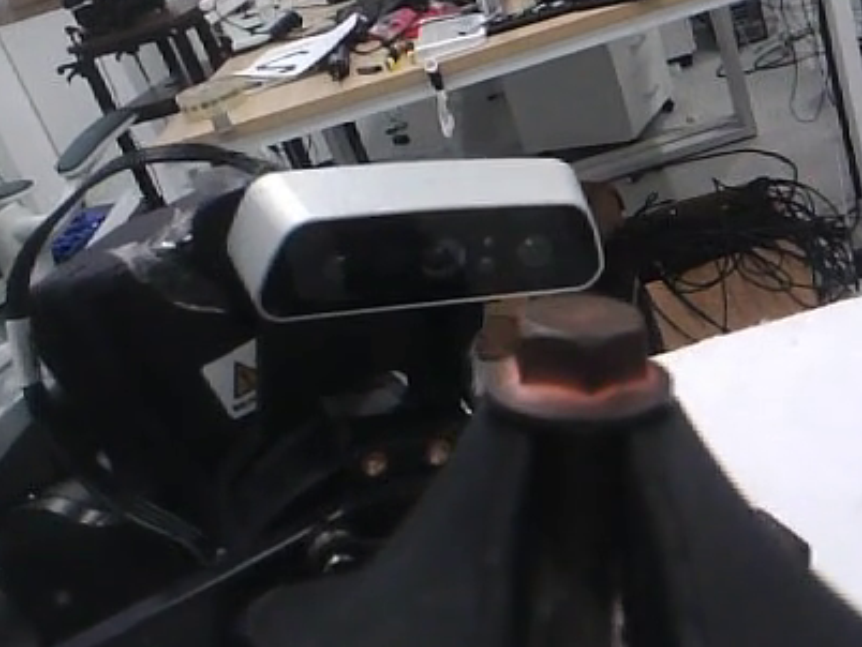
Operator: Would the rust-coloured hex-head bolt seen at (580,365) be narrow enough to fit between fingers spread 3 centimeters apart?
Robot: Yes.
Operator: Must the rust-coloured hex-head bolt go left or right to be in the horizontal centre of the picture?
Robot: Left.
